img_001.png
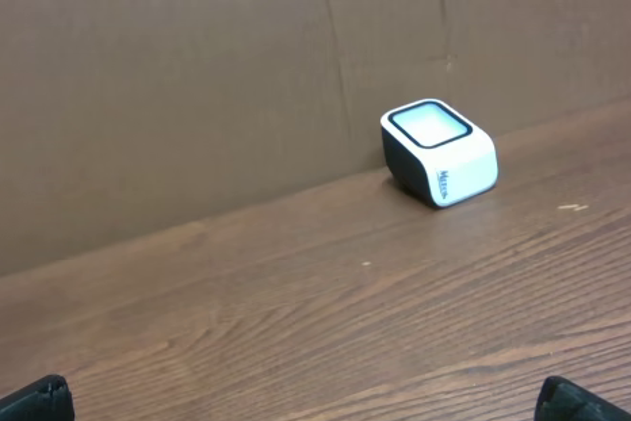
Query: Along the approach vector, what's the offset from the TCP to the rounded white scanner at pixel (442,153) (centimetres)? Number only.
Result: 39.9
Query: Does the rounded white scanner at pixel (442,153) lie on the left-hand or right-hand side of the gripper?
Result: right
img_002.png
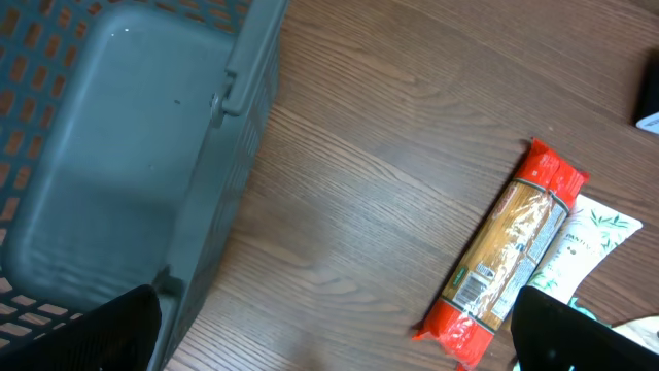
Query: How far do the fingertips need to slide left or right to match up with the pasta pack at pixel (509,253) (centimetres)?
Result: 21.9 right
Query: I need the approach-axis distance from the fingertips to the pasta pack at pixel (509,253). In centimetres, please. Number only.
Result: 26.0
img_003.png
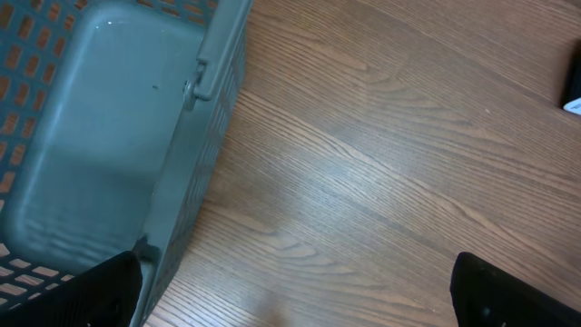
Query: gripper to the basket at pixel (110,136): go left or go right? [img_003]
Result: left
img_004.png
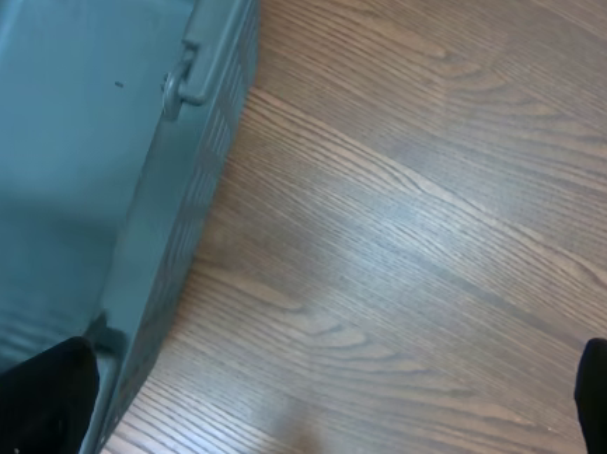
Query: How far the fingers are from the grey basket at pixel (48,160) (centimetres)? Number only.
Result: 40.8
